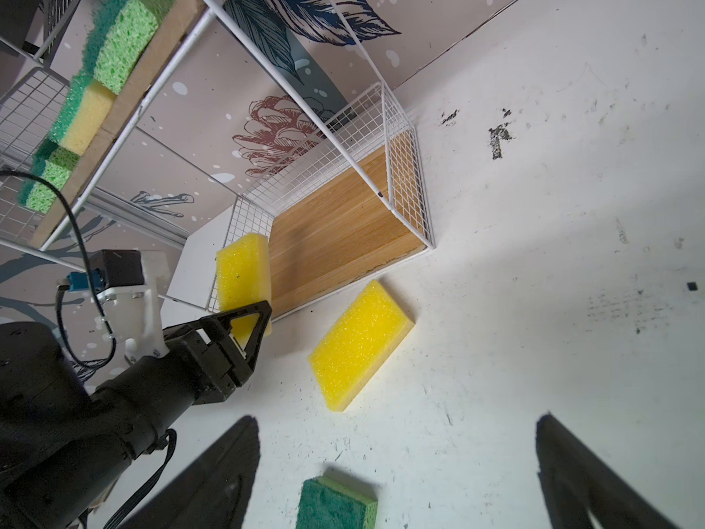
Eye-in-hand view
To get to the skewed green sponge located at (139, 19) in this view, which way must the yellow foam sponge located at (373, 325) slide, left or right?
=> left
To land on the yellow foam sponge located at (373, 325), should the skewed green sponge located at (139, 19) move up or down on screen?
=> down
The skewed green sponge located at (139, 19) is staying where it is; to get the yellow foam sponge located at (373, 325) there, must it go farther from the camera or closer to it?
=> closer
